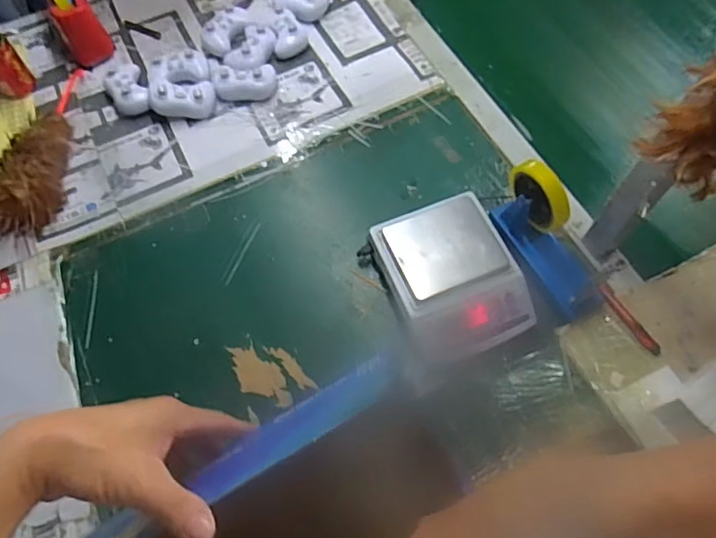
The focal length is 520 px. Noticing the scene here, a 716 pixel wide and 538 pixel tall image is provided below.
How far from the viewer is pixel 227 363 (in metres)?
0.740

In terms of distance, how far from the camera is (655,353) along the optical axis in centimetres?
72.5

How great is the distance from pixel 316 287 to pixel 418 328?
7.11 inches

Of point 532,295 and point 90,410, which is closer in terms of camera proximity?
point 90,410

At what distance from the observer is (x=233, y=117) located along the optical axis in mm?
954

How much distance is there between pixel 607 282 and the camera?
0.772 metres

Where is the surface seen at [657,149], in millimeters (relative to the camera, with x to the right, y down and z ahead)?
(311, -124, 535)

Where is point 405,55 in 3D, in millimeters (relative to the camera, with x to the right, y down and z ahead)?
(93, -417, 1009)

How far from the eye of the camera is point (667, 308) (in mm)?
757

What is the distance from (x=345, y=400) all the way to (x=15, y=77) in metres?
0.960

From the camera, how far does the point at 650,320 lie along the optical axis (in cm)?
74.9

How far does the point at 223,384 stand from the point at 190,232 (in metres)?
0.264

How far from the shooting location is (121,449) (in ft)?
1.095

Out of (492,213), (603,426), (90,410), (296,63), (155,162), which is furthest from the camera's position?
(296,63)

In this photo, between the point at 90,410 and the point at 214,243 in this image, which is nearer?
the point at 90,410

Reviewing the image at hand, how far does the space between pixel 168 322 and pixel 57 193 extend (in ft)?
1.024

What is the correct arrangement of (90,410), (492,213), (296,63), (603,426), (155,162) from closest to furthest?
(90,410)
(603,426)
(492,213)
(155,162)
(296,63)

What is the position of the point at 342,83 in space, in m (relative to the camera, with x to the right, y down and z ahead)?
(-0.029, -0.354, 0.987)

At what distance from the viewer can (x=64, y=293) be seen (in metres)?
0.802

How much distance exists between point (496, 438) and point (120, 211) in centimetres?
69.9

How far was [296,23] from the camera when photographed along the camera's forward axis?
3.317ft

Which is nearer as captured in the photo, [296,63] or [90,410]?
[90,410]

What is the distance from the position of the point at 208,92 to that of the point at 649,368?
850 mm
